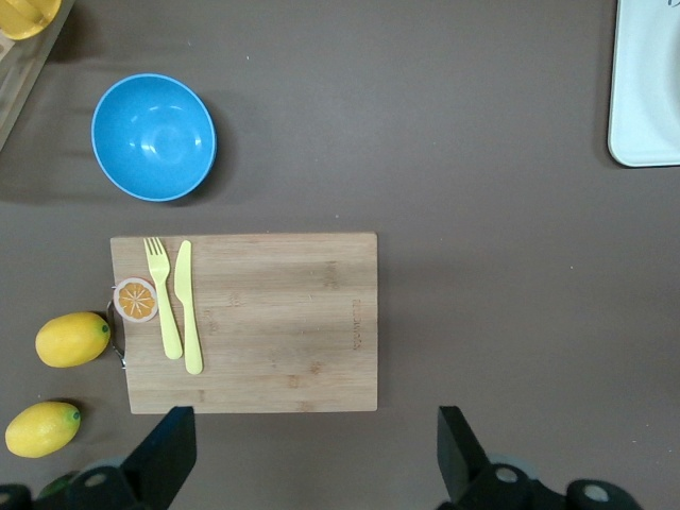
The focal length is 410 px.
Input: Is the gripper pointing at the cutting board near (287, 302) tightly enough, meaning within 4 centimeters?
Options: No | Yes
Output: No
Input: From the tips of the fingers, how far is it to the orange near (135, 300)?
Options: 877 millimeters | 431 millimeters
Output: 431 millimeters
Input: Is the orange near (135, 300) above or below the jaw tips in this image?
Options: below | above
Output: above
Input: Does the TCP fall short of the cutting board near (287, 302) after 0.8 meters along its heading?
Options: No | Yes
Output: No
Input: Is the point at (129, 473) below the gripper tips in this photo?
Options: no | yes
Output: yes
